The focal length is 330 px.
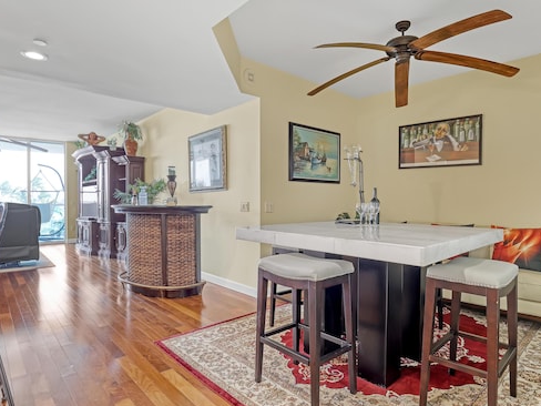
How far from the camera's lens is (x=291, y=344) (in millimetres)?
2571

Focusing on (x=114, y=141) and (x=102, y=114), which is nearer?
(x=102, y=114)

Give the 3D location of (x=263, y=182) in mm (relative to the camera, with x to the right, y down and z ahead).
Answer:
(-79, -224, 3658)

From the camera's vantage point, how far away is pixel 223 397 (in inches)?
74.0

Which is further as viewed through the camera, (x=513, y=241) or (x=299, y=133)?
(x=299, y=133)

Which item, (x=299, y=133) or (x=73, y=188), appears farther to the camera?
(x=73, y=188)

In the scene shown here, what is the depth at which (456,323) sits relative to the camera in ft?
6.77

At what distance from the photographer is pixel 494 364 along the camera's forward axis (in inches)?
59.8

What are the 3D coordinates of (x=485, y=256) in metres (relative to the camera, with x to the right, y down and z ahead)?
(2.20, 0.55, 3.43)

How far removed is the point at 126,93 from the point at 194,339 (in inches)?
97.3

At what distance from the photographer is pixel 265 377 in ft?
6.81

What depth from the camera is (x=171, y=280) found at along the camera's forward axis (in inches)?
148

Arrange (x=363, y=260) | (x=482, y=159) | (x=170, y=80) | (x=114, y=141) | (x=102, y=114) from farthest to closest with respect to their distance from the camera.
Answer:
(x=114, y=141) > (x=102, y=114) > (x=482, y=159) > (x=170, y=80) > (x=363, y=260)

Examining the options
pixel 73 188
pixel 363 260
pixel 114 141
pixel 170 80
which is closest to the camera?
pixel 363 260

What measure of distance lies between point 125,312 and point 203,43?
8.32 feet

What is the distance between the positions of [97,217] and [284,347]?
18.9 feet

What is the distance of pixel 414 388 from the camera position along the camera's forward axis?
6.38 ft

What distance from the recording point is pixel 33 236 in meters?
5.28

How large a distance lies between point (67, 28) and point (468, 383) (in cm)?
333

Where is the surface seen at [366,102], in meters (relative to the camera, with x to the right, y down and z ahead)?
(1.35, -1.41, 4.69)

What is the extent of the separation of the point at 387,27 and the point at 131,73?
221cm

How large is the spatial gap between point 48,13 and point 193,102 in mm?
1794

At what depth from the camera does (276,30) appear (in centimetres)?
287
